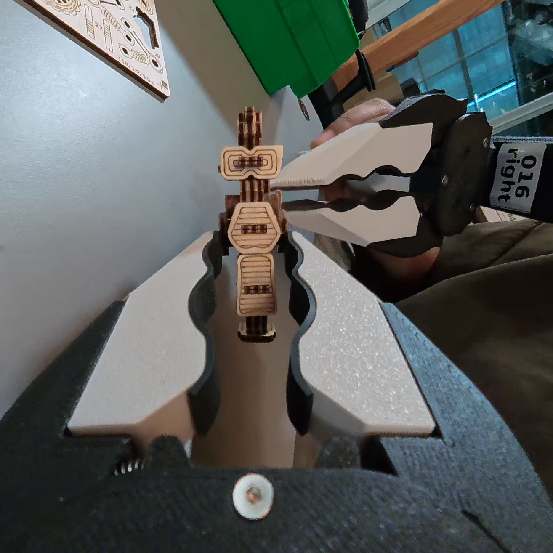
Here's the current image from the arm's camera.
### What's the depth of the surface at (503, 287) in this frame?
A: 54cm B: 93cm C: 31cm D: 160cm
C

### What is the distance between the camera and the surface at (163, 376)?
A: 7cm B: 5cm
A

### How far back from the surface at (188, 411) is the surface at (310, 67) along the optical axis?
A: 27cm B: 6cm C: 12cm
A

### Please estimate how far the surface at (130, 41) lies from the surface at (503, 287).
A: 20cm B: 12cm C: 7cm D: 34cm
D

### Say the depth of the surface at (130, 41).
A: 18cm B: 84cm C: 38cm D: 182cm
A

### distance from camera to the surface at (340, 149)?
A: 16cm B: 29cm C: 5cm D: 9cm
A

### Range to the surface at (413, 90)?
A: 480cm B: 907cm
A

